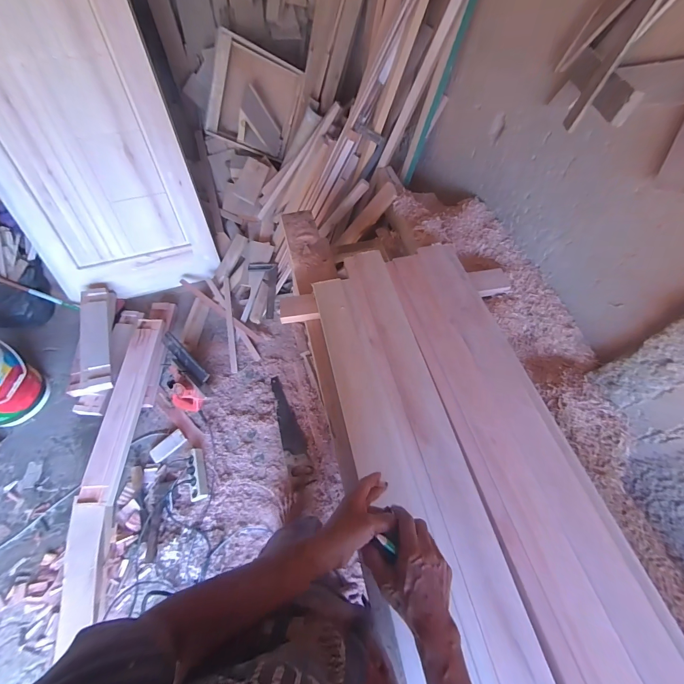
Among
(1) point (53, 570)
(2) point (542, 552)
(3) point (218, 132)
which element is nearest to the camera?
(2) point (542, 552)

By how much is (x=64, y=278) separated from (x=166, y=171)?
2.397 ft

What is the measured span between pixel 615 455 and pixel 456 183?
3.380 feet

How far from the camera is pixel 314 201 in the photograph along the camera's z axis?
1.486 metres

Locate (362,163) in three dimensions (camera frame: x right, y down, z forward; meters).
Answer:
(0.088, -0.749, 1.344)

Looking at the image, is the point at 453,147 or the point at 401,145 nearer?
the point at 453,147

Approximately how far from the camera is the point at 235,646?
1.197ft

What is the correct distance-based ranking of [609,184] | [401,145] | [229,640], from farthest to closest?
[401,145] → [609,184] → [229,640]

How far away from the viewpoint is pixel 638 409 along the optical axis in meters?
0.725

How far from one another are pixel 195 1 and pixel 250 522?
8.349ft

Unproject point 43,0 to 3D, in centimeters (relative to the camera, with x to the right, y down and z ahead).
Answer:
(-110.5, -126.3, 118.4)

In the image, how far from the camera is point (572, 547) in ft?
1.903

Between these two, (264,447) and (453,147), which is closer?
(453,147)

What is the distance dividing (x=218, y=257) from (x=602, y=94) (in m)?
1.703

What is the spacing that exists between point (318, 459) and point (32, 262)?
1710mm

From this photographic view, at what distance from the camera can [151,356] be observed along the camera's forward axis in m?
1.500

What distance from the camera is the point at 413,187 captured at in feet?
4.844

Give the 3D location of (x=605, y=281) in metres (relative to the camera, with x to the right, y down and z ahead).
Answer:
(0.629, -0.146, 0.765)

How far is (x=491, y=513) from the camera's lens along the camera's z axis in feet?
2.039

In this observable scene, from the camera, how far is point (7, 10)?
117.0 cm

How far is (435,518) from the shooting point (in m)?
0.605

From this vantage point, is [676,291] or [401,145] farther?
[401,145]

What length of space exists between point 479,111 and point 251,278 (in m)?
1.234
